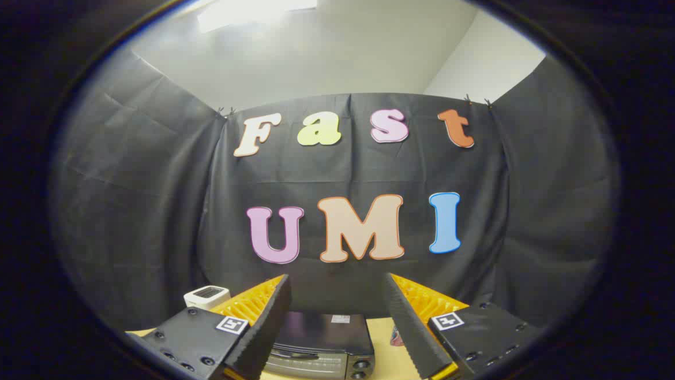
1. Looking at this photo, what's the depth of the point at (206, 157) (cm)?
94.0 cm
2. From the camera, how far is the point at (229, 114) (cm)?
111.7 cm
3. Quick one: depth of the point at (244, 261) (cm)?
77.6 cm
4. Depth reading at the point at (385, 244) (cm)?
71.2 cm
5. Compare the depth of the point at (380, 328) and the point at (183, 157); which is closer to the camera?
the point at (380, 328)
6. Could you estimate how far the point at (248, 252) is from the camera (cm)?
78.5 cm
